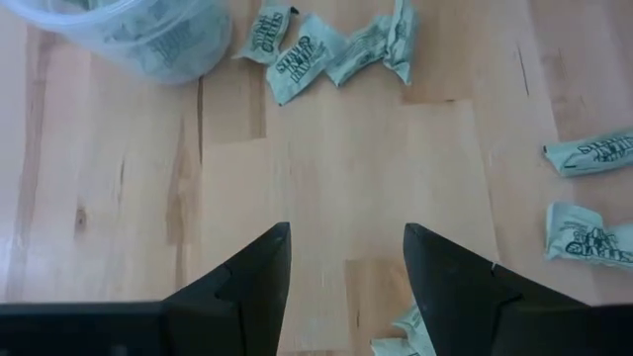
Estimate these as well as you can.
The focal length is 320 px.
how do i move the hand so it points straight at the green-and-white sachet at (x=366, y=48), left/right and up/down
(Unit: mm) Use a full sentence.
Lining the jaws up with the green-and-white sachet at (x=366, y=48) requires a translation of 20 millimeters right and 66 millimeters up.
Which way, up or down in the wrist camera picture, should the jaws move so they point straight at the green packet at (x=600, y=153)? Use a full sentence.
Seen from the hand camera, aiming at the green packet at (x=600, y=153) calls for a shift up.
Is the green packet at (x=600, y=153) left or right of the robot hand? Use a full sentence.
The green packet at (x=600, y=153) is positioned to the gripper's right.
How much does the wrist need to advance for the fingertips to be even with the green packet at (x=600, y=153)? (Unit: mm) Use a full sentence.
Along the gripper's pointing direction, the green packet at (x=600, y=153) lies ahead of the fingertips by 73 millimeters.
